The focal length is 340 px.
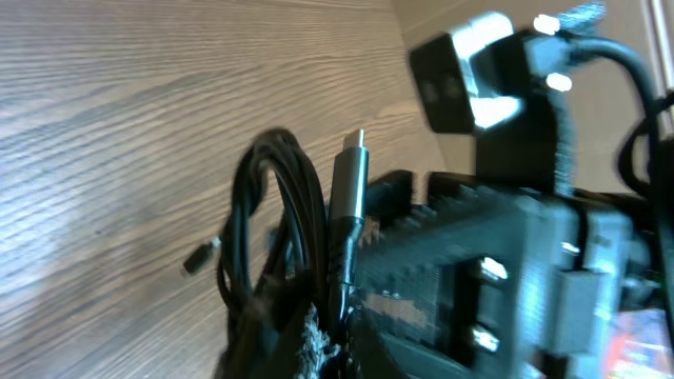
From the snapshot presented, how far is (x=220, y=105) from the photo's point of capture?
38.5 cm

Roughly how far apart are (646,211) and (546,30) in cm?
8.6

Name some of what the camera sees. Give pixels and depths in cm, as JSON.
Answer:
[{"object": "grey metal plug", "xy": [353, 173], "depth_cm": 10.8}]

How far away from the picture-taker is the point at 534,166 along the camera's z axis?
0.136 m

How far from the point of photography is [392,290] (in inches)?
4.24

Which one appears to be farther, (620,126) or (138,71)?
(620,126)

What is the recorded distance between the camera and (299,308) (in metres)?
0.081

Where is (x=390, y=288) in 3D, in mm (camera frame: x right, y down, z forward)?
(16, 31, 108)

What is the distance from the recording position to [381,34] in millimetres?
737

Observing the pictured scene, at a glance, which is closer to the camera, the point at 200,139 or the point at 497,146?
the point at 497,146

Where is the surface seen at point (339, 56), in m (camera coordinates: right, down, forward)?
(0.003, -0.232, 0.594)

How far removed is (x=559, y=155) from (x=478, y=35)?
5.3cm

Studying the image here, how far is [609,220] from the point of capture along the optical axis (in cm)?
9.8

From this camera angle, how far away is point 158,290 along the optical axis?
299 millimetres

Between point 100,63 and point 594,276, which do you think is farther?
point 100,63

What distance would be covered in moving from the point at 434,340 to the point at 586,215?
0.194 feet

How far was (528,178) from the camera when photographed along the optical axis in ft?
0.456

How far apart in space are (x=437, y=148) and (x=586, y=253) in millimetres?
796
